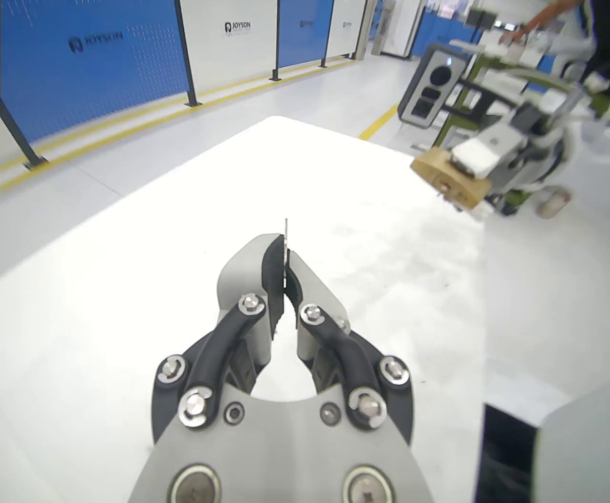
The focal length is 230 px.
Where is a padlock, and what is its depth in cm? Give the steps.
Pixel: (450, 176)
Edges: (418, 155), (481, 200)
Size in pixels = √((481 − 418)² + (200 − 155)²) = 77 px
Real size ≈ 4.5 cm
Depth = focal length × real size ÷ size in pixels = 230 × 4.5 ÷ 77 = 13.4 cm
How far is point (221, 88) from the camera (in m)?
2.370
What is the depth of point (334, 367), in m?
0.076
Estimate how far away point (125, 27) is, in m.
1.426
